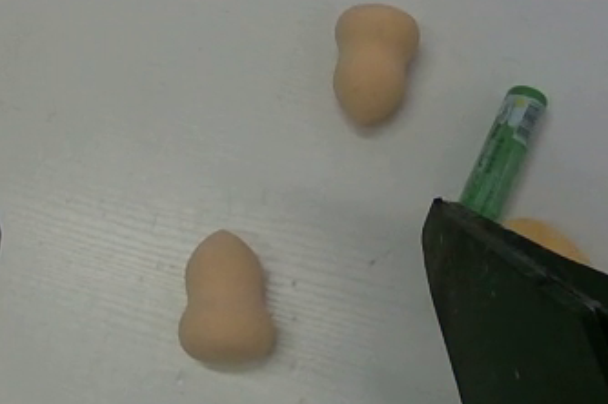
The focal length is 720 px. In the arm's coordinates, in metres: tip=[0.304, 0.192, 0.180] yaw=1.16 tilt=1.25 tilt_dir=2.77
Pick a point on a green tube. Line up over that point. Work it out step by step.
Green tube: at (508, 141)
Spot straight below the gripper: (260, 310)
Gap right in the image ~ 0.109 m
Gap up in the image ~ 0.072 m
Image right, in the arm's axes = (cos(yaw), sin(yaw)) = (cos(1.16), sin(1.16)) = (0.399, 0.917)
Image up, in the arm's axes = (-sin(yaw), cos(yaw)) = (-0.917, 0.399)
Move = gap right * image right + gap up * image up = 0.109 * (0.399, 0.917) + 0.072 * (-0.917, 0.399) = (-0.023, 0.129) m
Goal = tip + move = (0.304, 0.192) + (-0.023, 0.129) = (0.281, 0.321) m
Length of the move = sqrt((-0.023)**2 + 0.129**2) = 0.131 m
Lined up before moving (within 0.02 m)? 0.131 >= 0.02, so no
